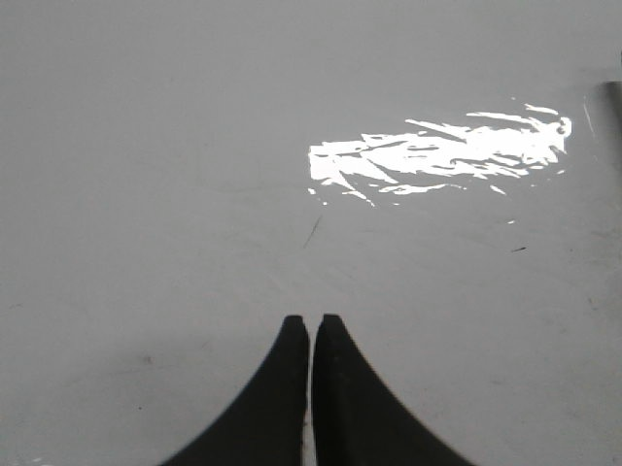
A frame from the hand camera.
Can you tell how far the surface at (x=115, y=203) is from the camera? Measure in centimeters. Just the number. 21.9
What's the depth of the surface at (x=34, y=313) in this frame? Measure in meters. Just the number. 0.200
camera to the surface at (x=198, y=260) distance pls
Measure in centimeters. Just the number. 20.9
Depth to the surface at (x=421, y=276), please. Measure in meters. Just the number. 0.208
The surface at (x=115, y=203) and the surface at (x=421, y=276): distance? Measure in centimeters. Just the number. 14.1
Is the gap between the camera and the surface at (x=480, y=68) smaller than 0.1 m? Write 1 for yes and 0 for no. 0
